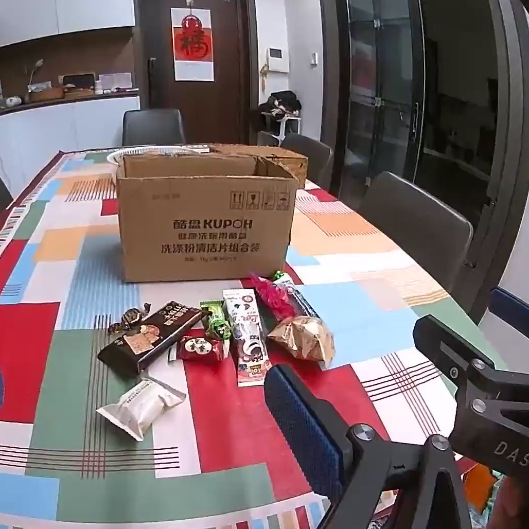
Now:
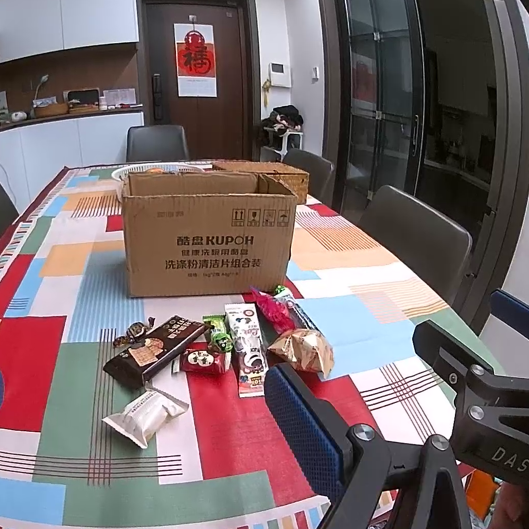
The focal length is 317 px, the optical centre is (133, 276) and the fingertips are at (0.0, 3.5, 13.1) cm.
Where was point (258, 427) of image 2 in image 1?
[258, 417]
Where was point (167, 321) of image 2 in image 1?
[163, 307]
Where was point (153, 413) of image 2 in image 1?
[149, 404]
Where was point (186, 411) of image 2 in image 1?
[183, 401]
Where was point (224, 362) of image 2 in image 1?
[222, 350]
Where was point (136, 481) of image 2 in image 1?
[132, 475]
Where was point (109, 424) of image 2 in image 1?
[104, 415]
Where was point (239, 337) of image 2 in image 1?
[238, 324]
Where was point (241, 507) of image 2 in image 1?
[240, 501]
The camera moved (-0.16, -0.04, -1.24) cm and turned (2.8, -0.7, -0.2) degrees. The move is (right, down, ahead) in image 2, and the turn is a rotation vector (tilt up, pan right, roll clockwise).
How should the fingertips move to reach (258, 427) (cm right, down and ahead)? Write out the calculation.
Same point in image 1: (258, 417)
Lens distortion: too large to triangulate
Estimated depth ≈ 25.7 cm
Right of the camera ≈ 11.8 cm
Down from the camera ≈ 14.2 cm
From the fingertips = (right, down, depth) - fingertips = (11.8, 14.2, 25.7) - (0.0, 3.5, 13.1) = (11.8, 10.7, 12.6) cm
Is that point where the fingertips would close? no
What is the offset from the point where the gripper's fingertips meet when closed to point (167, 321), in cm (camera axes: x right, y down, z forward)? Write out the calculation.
Same point in image 1: (163, 307)
Lens distortion: small
With the camera's turn undone = (163, 307) rotated by (-2.8, 0.7, 0.2) degrees = (167, 323)
Shift in y = 323 - 321 = 2 px, too small to triangulate
Estimated depth ≈ 38.6 cm
Right of the camera = (x - centre x) · depth / focal length = (167 - 133) · 38.6 / 317 = 4.1 cm
Down from the camera = (y - centre y) · depth / focal length = (321 - 276) · 38.6 / 317 = 5.5 cm
From the fingertips = (right, down, depth) - fingertips = (4.1, 5.5, 38.6) - (0.0, 3.5, 13.1) = (4.1, 2.0, 25.5) cm
Is that point where the fingertips would close? no
